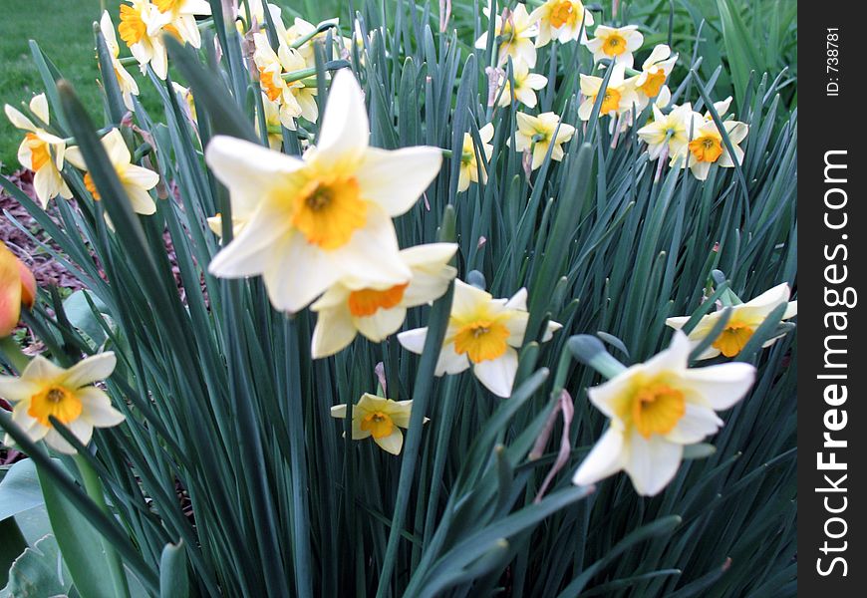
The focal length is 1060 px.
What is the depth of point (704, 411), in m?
0.41
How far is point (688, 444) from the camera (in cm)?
41.5
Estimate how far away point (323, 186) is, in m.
0.39
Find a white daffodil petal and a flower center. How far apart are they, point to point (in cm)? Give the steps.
White daffodil petal: at (652, 463), depth ≈ 40.6 cm
Flower center: at (330, 212), depth ≈ 38.7 cm
Offset in the image plane ≈ 15.4 cm
Depth offset = 40.6 − 38.7 = 1.9 cm
Distance = √(offset in the image plane² + depth offset²) = √(15.4² + 1.9²) = 15.5 cm
